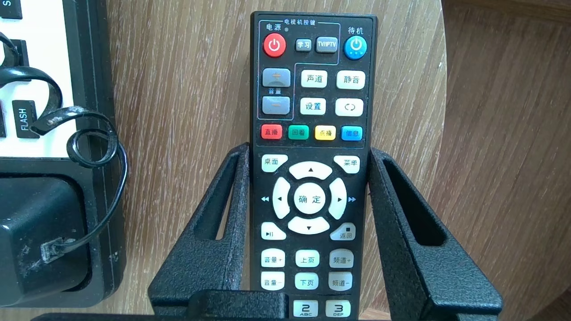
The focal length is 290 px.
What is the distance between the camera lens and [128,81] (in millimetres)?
146

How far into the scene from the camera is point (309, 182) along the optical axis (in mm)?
115

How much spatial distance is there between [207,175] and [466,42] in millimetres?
199

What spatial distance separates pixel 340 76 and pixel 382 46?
0.035 m

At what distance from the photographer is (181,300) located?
0.063m

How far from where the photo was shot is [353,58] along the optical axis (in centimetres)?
10.8

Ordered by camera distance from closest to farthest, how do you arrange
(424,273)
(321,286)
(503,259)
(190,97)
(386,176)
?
(424,273)
(386,176)
(321,286)
(190,97)
(503,259)

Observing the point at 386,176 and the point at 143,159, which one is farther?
the point at 143,159

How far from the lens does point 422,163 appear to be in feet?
0.437

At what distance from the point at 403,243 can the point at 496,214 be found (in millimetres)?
197

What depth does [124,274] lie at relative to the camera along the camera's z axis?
0.167 metres

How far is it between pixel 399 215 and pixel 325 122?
0.045 metres

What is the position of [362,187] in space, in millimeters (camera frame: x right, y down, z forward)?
(30, 9, 115)

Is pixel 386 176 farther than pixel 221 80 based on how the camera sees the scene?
No

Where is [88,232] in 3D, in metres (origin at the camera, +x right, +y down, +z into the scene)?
(-0.091, 0.031, 0.133)

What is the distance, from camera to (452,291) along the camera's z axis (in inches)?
2.53

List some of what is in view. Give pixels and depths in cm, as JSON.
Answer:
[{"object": "remote", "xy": [311, 187], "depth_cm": 11.5}]

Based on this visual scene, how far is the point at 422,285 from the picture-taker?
0.217 feet
